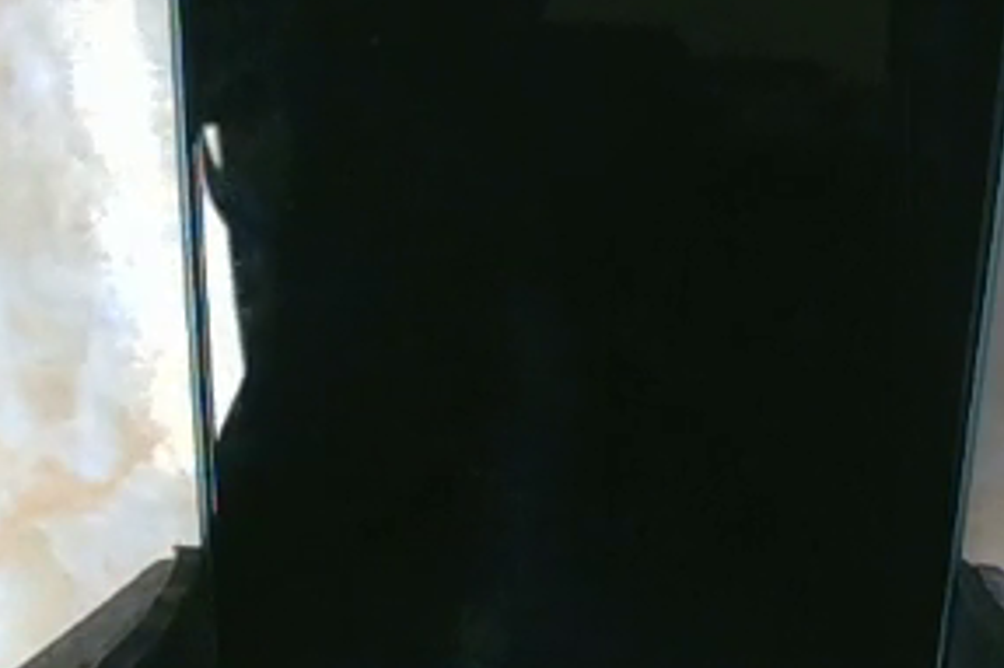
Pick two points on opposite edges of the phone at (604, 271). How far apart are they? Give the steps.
Actual size ≈ 6.9 cm
Opposite edges: (197, 271), (988, 271)
Size in pixels = 988 − 197 = 791 px
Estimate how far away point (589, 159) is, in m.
0.13
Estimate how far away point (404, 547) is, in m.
0.14
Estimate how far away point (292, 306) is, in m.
0.13
